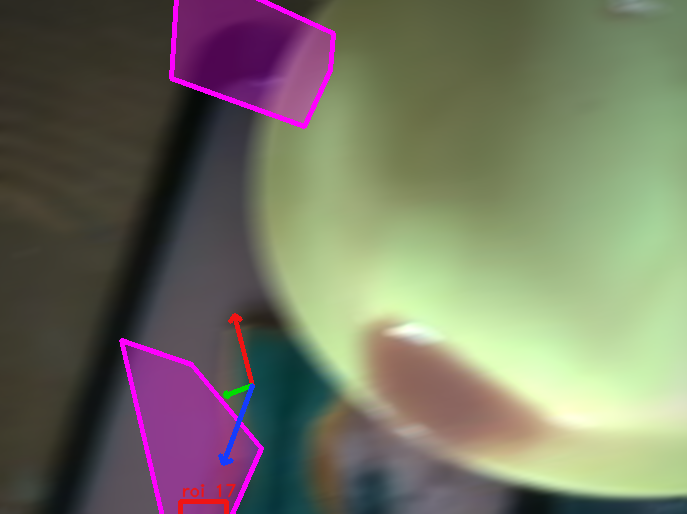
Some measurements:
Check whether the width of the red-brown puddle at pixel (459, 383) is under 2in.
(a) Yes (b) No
(a)
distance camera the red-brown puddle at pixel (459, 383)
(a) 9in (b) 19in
(a)
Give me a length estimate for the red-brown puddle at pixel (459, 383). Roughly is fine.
2in.
